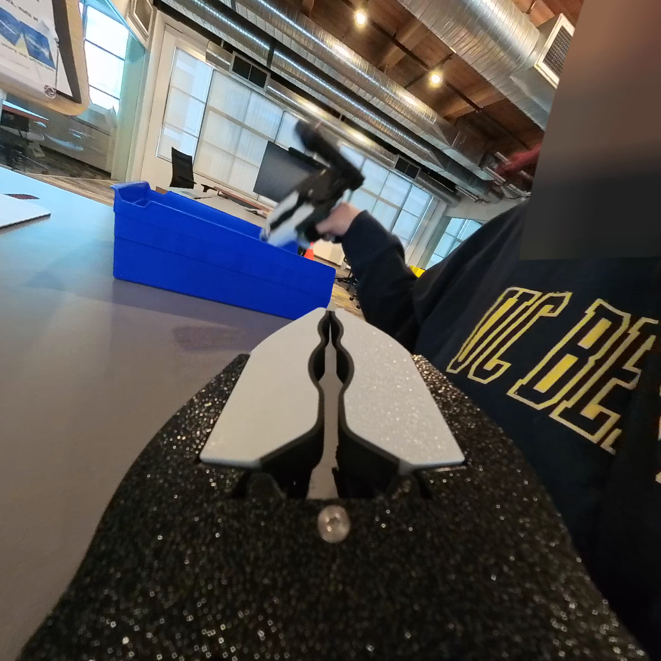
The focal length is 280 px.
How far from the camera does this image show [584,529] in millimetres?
143

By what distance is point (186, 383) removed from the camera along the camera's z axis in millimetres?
225

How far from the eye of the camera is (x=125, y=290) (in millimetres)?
325

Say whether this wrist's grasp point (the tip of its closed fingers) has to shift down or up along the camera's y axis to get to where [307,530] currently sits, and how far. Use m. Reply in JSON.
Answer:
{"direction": "down", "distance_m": 0.044}

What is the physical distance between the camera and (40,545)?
110 mm

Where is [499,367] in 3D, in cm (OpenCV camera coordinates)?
(13.8, 3.0, 22.7)

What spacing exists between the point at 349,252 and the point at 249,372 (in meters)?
0.41

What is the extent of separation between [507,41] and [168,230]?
127.27 inches

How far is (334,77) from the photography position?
3947 mm

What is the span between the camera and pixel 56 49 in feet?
1.24

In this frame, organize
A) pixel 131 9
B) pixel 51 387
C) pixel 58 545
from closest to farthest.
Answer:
pixel 58 545 → pixel 51 387 → pixel 131 9

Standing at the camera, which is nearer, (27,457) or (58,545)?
(58,545)

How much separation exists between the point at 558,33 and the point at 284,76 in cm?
366.6

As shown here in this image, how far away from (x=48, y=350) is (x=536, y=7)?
13.888 feet

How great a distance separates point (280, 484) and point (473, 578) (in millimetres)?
44

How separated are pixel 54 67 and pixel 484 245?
62.3 centimetres

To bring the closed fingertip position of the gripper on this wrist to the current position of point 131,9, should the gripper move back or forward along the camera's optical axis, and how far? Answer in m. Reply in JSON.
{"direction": "forward", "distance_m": 3.775}

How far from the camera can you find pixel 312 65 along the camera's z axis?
13.146ft

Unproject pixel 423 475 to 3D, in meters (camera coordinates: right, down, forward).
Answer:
(0.021, 0.032, 0.062)

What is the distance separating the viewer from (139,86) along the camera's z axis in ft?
14.46

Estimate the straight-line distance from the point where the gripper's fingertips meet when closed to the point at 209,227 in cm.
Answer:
27.1

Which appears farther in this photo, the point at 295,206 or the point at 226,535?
the point at 295,206

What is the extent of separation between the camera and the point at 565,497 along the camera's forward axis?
154mm

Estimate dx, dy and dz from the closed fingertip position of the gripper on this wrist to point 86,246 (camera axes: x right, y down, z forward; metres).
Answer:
(-0.346, -0.110, 0.250)

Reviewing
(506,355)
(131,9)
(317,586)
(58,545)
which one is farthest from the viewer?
(131,9)

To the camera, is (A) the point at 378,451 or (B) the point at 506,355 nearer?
(A) the point at 378,451

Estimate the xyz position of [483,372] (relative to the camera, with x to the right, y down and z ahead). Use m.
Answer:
(0.130, 0.036, 0.235)
